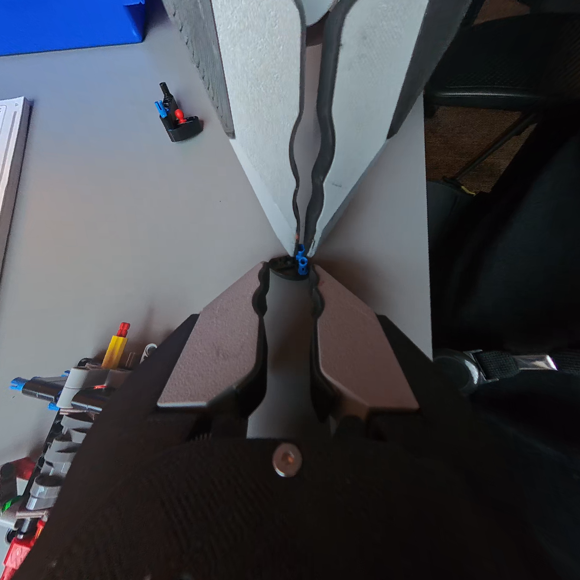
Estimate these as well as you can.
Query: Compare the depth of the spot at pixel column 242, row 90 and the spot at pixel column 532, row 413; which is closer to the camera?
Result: spot at pixel column 242, row 90
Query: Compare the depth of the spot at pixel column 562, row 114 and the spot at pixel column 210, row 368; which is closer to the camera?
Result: spot at pixel column 210, row 368
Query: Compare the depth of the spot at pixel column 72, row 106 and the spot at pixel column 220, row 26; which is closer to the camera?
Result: spot at pixel column 220, row 26
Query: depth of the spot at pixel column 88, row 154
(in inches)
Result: 7.3
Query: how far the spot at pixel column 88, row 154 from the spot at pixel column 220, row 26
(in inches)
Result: 7.0
